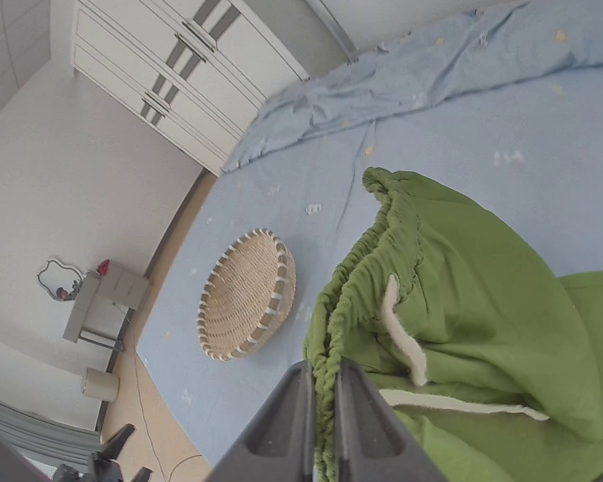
What's the as-the-crow-flies distance from the surface at 176,327 to the surface at 154,285 (millimetres)? A rough figure will do. Leave out the unit.
2592
how far away is the surface at 376,140 from the camera in this shot
[millimetres] A rough figure will do. Leave out the unit.
542
Quick one: depth of the surface at 154,285 (millimetres)? A rough figure will do. Leave out the unit.
2861
